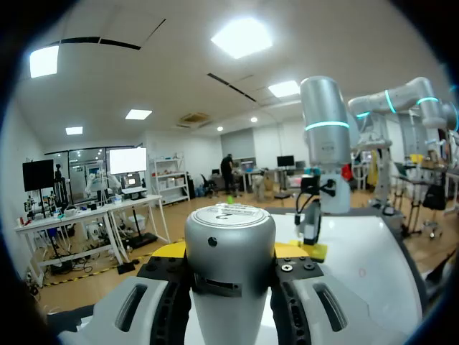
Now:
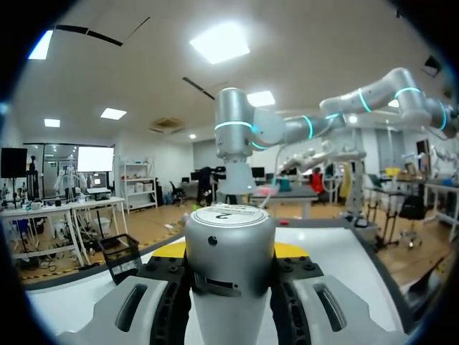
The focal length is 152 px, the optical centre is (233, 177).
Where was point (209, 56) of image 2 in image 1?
[232, 51]
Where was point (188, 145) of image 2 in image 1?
[216, 137]
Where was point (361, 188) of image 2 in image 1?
[387, 176]
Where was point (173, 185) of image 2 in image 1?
[204, 178]
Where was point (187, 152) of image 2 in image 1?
[215, 144]
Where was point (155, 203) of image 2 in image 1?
[187, 197]
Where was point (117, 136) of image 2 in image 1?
[143, 135]
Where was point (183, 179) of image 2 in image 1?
[213, 171]
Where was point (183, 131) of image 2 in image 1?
[210, 124]
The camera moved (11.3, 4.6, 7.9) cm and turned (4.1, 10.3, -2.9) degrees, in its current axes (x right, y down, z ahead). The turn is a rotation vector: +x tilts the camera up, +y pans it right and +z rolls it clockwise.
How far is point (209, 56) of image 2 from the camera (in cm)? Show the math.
Same point in image 1: (232, 51)
Lens distortion: too large to triangulate
Depth ≈ 155.3 cm
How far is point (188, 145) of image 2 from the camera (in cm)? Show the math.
Same point in image 1: (216, 137)
Lens distortion: small
Without the rotation = (216, 137) rotated by (-4.1, -10.3, 2.9) degrees = (190, 146)
Shift in x = 190 - 188 = 2 px, too small to triangulate
Depth ≈ 621.9 cm
